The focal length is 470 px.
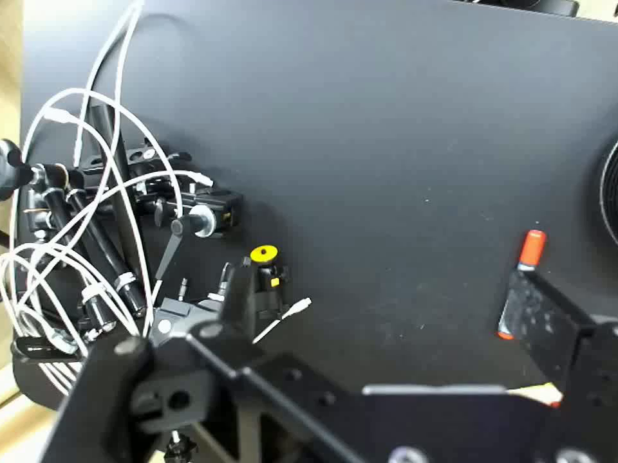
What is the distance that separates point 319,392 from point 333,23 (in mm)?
527

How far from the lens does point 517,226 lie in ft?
1.774

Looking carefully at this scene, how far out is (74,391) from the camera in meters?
0.092

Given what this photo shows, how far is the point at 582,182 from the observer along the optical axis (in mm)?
517

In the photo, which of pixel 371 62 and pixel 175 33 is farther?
pixel 175 33

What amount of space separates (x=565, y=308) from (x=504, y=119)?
0.439 m

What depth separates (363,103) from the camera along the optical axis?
551 millimetres

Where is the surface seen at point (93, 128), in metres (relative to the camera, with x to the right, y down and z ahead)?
(-0.276, -0.131, 0.596)

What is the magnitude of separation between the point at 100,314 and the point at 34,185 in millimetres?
176

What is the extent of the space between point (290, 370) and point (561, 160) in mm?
515

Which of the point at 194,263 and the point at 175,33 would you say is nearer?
the point at 175,33

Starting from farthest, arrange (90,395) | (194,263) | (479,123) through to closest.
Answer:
(194,263)
(479,123)
(90,395)

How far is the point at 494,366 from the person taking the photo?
581 mm

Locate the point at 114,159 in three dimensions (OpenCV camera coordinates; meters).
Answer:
(-0.245, -0.090, 0.586)

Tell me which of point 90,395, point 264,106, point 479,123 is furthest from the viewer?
point 264,106

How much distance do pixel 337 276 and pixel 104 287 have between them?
0.283 meters

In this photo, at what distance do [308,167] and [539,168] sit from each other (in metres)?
0.260

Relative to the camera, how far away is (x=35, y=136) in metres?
0.661

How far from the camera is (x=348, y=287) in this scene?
604mm

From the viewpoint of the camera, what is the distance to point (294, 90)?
22.27 inches

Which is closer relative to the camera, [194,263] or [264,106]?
[264,106]

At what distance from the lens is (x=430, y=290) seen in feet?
1.902

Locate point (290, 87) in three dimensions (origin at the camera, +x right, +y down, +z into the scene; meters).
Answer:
(-0.022, -0.173, 0.566)
